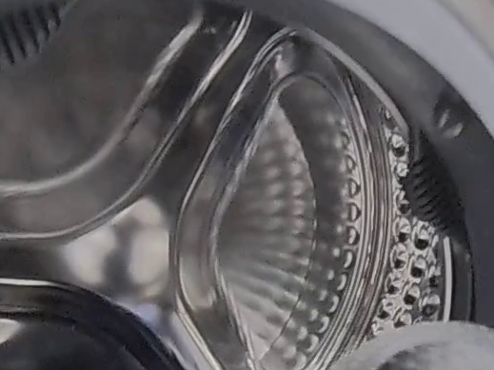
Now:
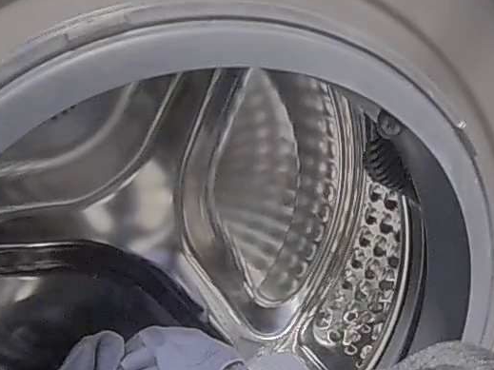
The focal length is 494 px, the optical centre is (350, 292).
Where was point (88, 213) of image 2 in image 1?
[71, 251]
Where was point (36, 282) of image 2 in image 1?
[12, 327]
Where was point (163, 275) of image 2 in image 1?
[151, 335]
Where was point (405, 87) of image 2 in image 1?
[474, 52]
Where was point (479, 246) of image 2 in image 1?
out of view
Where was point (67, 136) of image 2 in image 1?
[56, 156]
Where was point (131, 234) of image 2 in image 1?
[120, 286]
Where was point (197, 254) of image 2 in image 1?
[193, 315]
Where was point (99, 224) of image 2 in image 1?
[84, 269]
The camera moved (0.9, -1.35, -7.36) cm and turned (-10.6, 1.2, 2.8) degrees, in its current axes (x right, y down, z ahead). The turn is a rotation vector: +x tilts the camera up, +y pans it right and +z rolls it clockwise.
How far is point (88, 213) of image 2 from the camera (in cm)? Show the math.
Match in image 1: (71, 251)
Lens distortion: too large to triangulate
Depth ≈ 40.9 cm
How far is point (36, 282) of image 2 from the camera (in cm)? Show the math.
Match in image 1: (12, 327)
Lens distortion: too large to triangulate
Depth ≈ 42.3 cm
